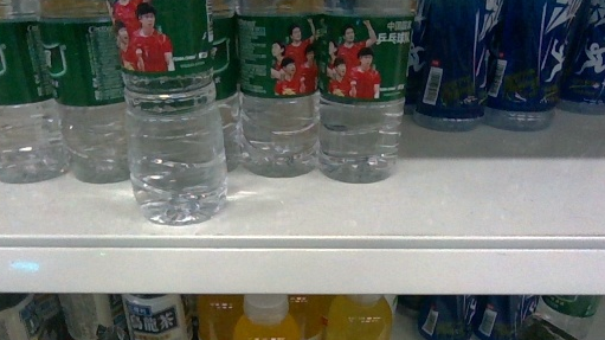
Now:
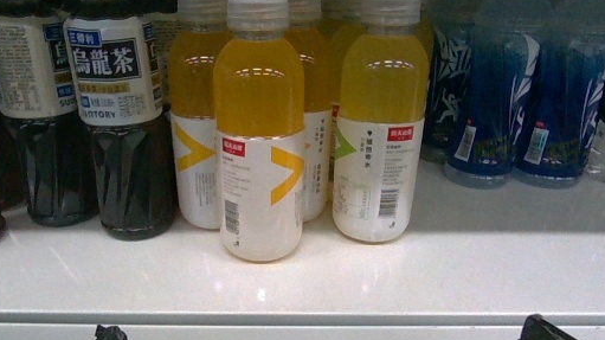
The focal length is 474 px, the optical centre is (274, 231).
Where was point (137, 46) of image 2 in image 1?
[177, 309]
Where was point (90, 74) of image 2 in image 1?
[142, 329]
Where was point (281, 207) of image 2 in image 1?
out of view
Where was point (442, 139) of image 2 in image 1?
[415, 302]
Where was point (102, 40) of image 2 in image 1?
[152, 312]
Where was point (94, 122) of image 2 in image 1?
out of view
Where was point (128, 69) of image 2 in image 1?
[170, 324]
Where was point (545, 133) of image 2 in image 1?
[495, 314]
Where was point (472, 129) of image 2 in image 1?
[437, 312]
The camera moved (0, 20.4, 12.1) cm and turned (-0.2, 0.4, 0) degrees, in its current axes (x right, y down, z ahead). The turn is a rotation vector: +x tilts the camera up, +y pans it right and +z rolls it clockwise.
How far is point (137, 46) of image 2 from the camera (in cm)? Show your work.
Match in image 1: (177, 309)
Lens distortion: small
Corrected for the turn = (177, 309) rotated by (0.2, -0.4, 0) degrees = (174, 307)
Parallax in y = 307 − 46 = 261 px
Pixels from centre = 307 − 231 = 76 px
Depth = (focal length × move down − pixels from centre × move ahead) / parallax = (474 × 20.4 − 76 × 12.1) / 261 = (9669.6 − 919.6) / 261 = 8750 / 261 = 33.5 cm
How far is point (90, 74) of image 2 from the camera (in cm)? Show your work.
Match in image 1: (142, 329)
Lens distortion: small
Corrected for the turn = (142, 329) rotated by (0.2, -0.4, 0) degrees = (139, 327)
Parallax in y = 327 − 74 = 253 px
Pixels from centre = 327 − 231 = 96 px
Depth = (focal length × move down − pixels from centre × move ahead) / parallax = (474 × 20.4 − 96 × 12.1) / 253 = (9669.6 − 1161.6) / 253 = 8508 / 253 = 33.6 cm
